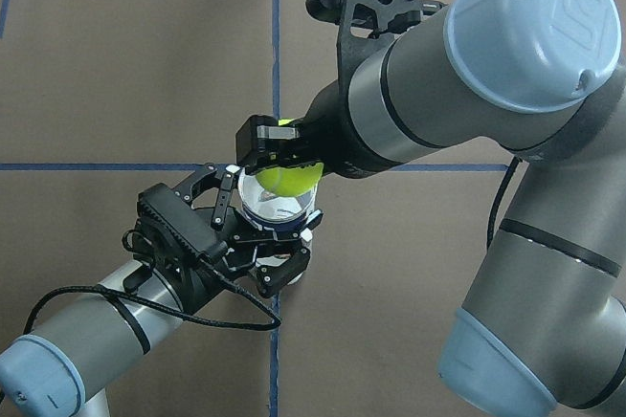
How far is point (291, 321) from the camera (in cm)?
82.3
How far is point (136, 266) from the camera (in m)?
0.585
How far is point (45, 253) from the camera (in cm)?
85.4
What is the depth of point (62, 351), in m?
0.532
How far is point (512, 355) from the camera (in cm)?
38.5
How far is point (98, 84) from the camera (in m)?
0.940
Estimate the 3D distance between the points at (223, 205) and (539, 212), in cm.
33.5
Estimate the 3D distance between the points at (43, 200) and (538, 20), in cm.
72.2
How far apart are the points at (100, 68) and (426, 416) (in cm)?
64.2
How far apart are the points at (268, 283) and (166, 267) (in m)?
0.100
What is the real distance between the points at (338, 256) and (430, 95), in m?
0.495
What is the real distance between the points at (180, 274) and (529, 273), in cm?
28.9
